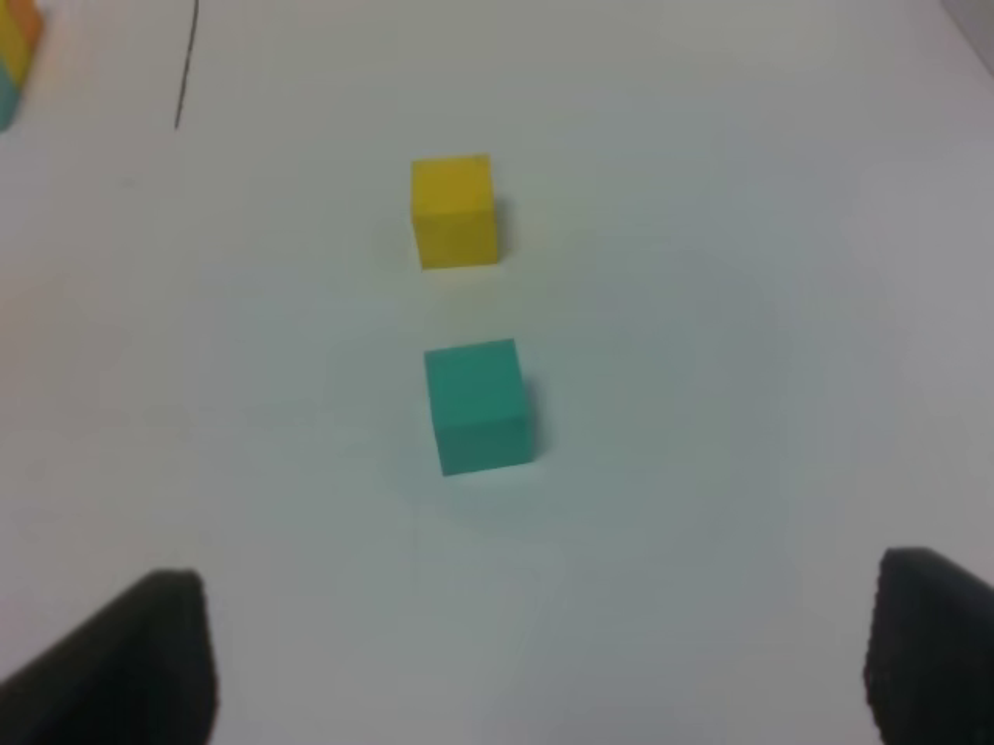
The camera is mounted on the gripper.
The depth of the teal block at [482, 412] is 0.38 m.
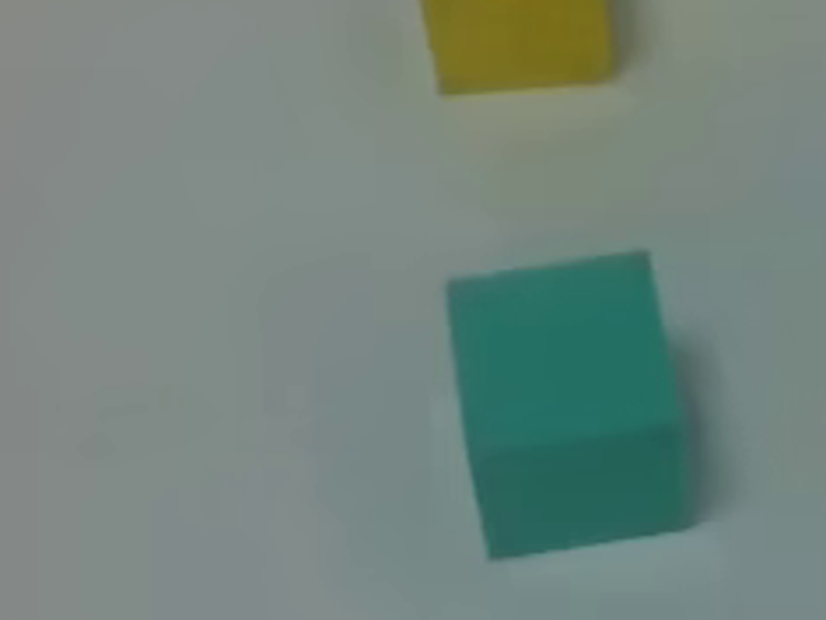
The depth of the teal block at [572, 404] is 0.38 m.
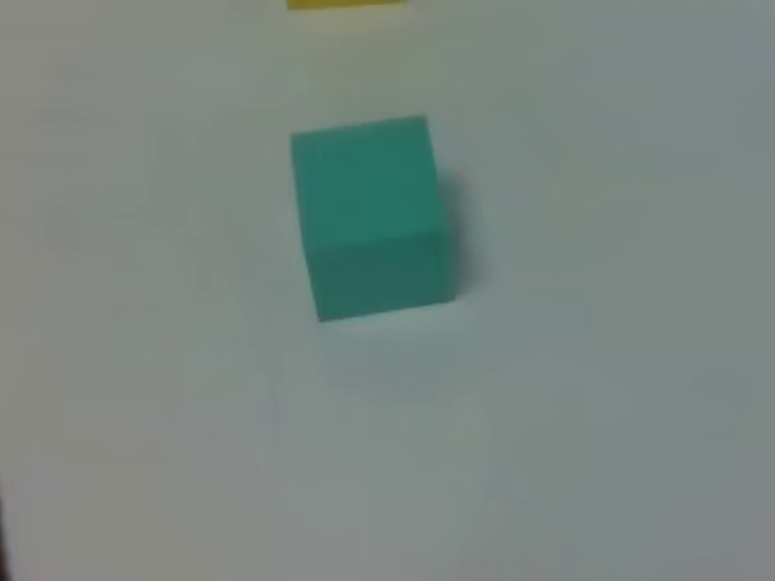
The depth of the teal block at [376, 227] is 0.38 m.
